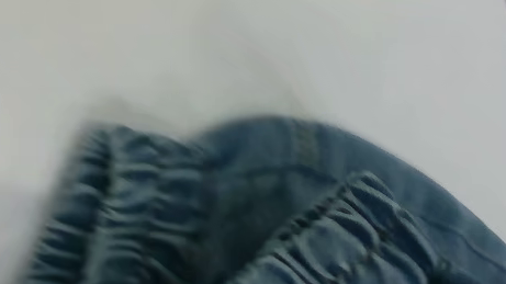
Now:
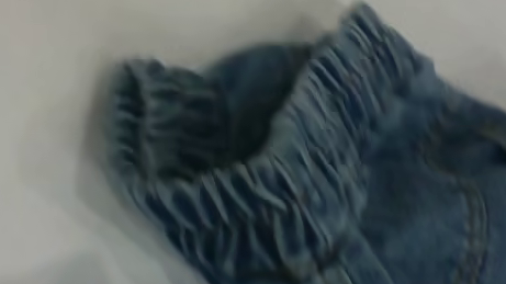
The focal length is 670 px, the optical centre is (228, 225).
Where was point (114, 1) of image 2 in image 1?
out of view
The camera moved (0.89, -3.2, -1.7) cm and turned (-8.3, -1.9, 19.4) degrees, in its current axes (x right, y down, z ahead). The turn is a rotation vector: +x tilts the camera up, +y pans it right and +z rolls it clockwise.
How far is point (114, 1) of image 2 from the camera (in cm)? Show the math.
Match in image 1: out of view, so can't triangulate
Estimated depth ≈ 26.9 cm
